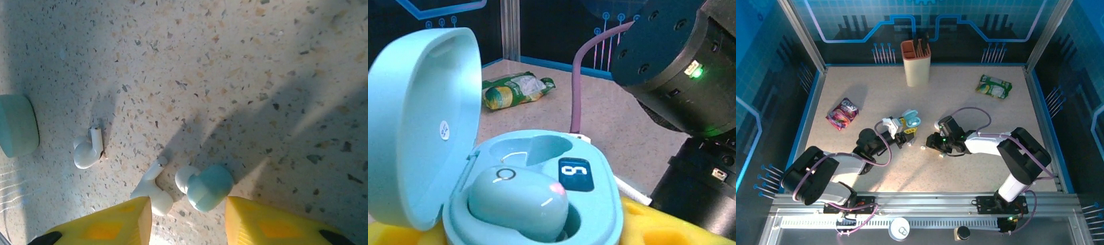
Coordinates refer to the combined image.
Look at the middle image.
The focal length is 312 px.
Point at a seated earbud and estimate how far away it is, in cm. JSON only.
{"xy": [518, 200], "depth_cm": 6.0}
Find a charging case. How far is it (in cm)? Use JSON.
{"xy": [538, 244], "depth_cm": 5.5}
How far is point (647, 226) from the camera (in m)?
0.068
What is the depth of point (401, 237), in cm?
6.6
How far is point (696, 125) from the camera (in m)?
0.164
